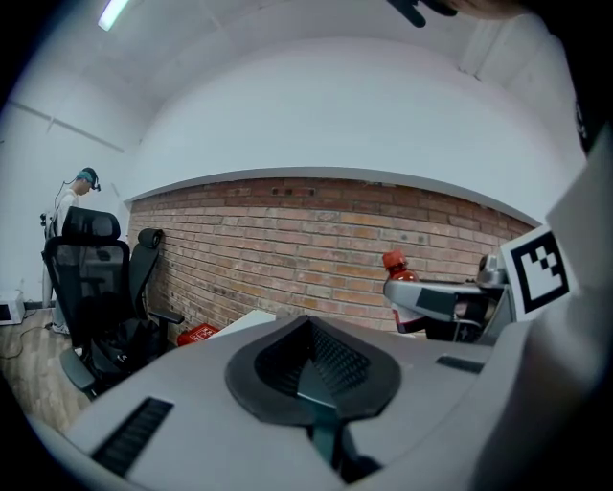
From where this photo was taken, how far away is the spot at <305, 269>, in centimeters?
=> 66.4 cm
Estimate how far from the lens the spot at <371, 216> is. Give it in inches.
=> 24.2 in
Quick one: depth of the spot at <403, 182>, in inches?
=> 20.7 in
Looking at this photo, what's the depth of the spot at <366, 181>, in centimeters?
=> 62.4 cm
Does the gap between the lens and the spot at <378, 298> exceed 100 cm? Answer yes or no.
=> no
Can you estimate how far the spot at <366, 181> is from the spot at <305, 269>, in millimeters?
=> 508 mm
